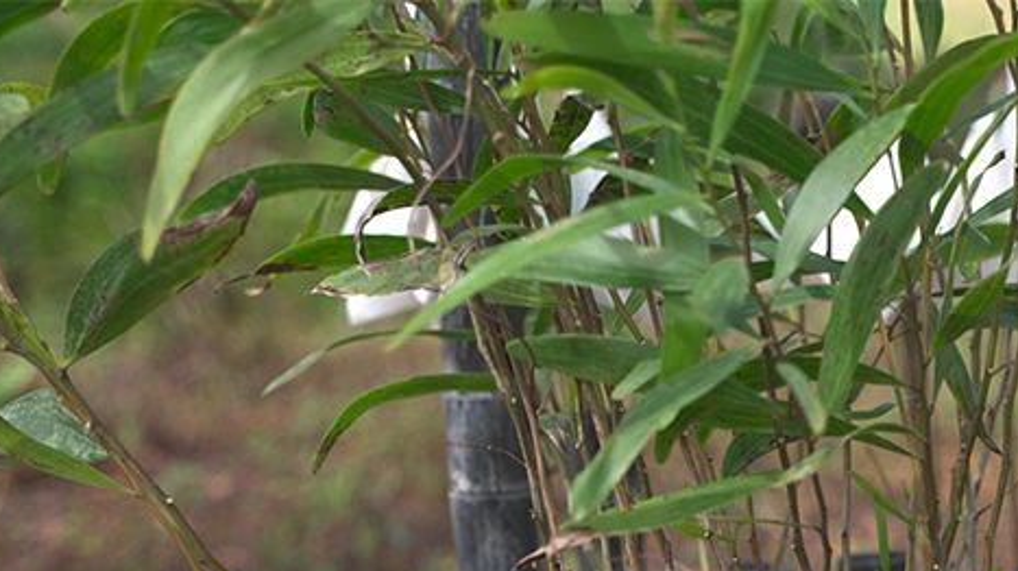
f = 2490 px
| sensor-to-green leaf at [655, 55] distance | 101.9 cm |
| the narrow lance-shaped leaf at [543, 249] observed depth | 99.5 cm |
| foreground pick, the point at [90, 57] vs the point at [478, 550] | The point at [90, 57] |
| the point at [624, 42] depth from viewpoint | 101.3 cm |
